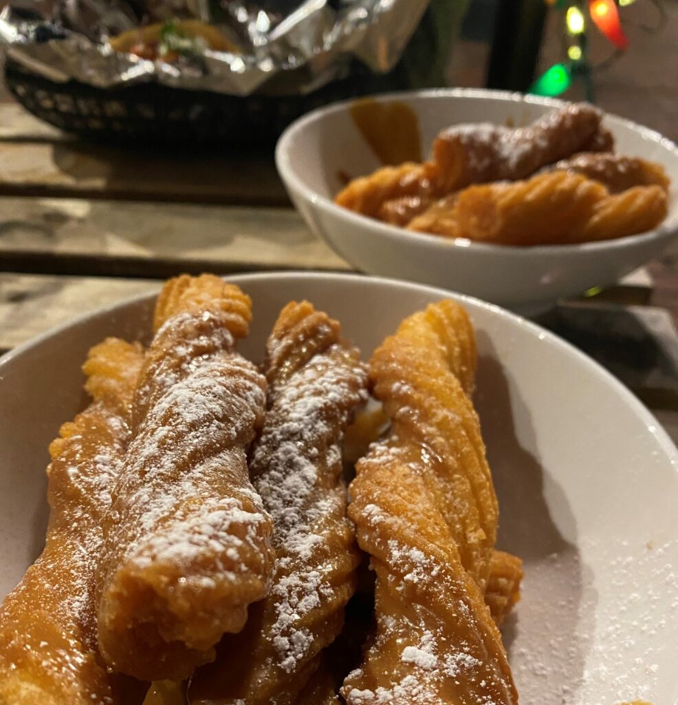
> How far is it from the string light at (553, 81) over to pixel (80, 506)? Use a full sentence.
A string stretched from the string light at (553, 81) to pixel (80, 506) would measure 60.5 cm.
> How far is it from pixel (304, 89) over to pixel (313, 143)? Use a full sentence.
A string stretched from pixel (304, 89) to pixel (313, 143) would measure 7.4 cm.
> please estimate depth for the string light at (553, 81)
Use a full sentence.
The scene depth at the string light at (553, 81) is 86.0 cm.
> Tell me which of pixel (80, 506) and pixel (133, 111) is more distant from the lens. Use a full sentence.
Of the pair pixel (80, 506) and pixel (133, 111), the one farther out is pixel (133, 111).
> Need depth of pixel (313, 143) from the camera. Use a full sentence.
In this image, the depth of pixel (313, 143) is roughly 72.8 cm.
